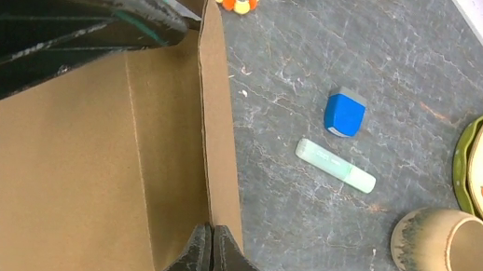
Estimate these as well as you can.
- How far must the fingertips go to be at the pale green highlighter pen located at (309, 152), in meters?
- about 0.295 meters
